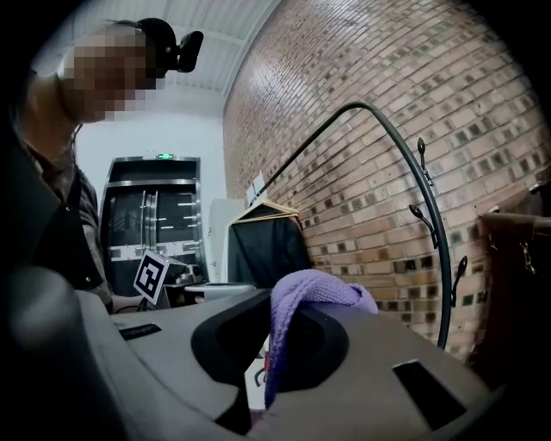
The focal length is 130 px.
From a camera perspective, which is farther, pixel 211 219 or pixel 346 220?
pixel 211 219

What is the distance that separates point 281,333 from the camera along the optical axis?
77 mm

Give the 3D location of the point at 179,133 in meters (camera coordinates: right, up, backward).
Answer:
(-2.353, 2.146, -2.410)

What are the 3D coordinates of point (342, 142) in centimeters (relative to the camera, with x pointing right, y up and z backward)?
(34.3, 40.2, -57.1)

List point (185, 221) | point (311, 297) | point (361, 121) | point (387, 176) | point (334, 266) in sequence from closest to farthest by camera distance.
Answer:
point (311, 297)
point (387, 176)
point (361, 121)
point (334, 266)
point (185, 221)

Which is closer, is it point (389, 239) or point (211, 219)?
point (389, 239)

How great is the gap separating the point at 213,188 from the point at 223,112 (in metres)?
2.660

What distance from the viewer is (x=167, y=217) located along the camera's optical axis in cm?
206.9

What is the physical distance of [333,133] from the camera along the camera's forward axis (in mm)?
600

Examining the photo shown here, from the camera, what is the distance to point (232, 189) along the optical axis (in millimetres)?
2184

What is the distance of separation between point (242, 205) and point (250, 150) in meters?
0.712

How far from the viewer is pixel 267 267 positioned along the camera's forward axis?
73.6 cm

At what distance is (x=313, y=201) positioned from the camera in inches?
30.37

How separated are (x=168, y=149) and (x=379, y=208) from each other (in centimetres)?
364.2

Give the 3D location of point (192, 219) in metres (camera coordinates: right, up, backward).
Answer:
(-1.602, 0.026, -2.268)

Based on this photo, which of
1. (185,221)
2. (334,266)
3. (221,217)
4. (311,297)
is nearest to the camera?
(311,297)

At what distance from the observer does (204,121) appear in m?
2.794

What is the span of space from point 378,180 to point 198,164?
3.009 metres

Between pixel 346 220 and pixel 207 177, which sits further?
pixel 207 177

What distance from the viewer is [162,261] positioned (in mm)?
151

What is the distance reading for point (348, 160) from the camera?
0.562m

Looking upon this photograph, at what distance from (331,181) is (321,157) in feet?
0.535

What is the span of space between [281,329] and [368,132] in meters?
0.742
